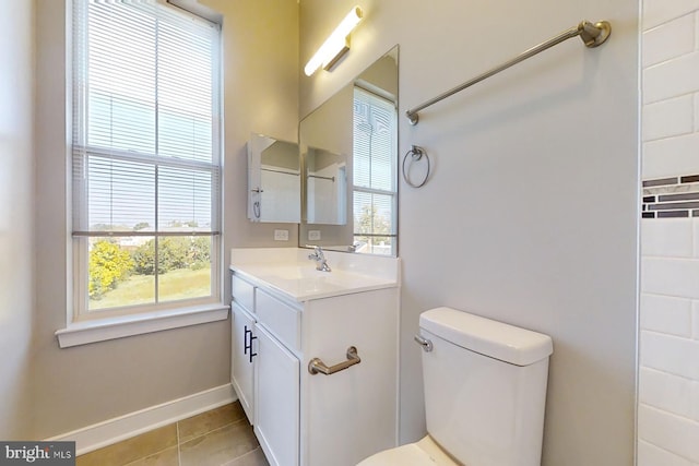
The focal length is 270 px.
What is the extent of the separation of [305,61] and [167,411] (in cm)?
253

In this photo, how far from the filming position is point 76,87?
143 centimetres

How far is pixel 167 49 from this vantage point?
1.69 meters

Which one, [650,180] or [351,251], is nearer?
[650,180]

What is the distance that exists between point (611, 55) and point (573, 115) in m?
0.14

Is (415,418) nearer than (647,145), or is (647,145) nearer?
(647,145)

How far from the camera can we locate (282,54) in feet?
6.66

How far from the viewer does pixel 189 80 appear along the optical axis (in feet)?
5.81

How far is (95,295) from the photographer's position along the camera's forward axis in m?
1.51

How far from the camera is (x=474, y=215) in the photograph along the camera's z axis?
94 centimetres

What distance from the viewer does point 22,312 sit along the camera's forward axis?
3.85ft

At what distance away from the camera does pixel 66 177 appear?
1364mm

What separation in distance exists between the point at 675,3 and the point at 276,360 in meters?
1.52

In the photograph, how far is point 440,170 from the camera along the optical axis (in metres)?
1.05

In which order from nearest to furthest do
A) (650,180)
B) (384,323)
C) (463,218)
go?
(650,180) → (463,218) → (384,323)

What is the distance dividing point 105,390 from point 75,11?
6.78 feet

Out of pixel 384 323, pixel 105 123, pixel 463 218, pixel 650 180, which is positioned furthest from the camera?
pixel 105 123

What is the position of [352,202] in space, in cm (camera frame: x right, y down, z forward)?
(2, -18, 154)

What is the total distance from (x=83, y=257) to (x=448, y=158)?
6.38 ft

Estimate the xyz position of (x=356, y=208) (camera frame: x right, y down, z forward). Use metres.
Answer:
(0.04, -0.13, 1.50)

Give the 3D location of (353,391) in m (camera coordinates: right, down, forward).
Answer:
(0.02, 0.63, 1.07)

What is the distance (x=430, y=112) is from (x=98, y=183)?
1.79 m

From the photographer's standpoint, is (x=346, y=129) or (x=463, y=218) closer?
(x=463, y=218)
